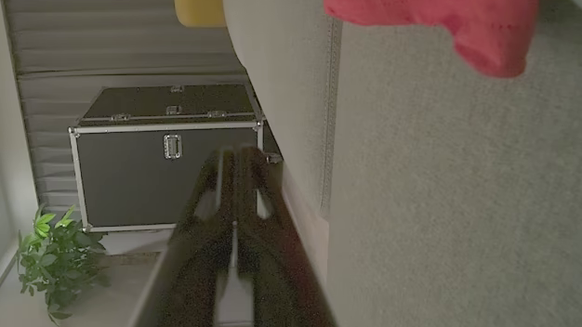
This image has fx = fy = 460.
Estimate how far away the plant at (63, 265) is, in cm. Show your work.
Actual span ~ 60.6 cm
Opposite edges: (32, 233), (86, 289)
Apparent span = sqrt((86 - 32)**2 + (289 - 233)**2) = 78 px
Depth = focal length * actual span / apparent span = 460 * 60.6 / 78 = 357.4 cm
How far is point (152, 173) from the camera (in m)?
2.849
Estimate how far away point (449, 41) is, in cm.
20.3
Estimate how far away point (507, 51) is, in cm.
13.1
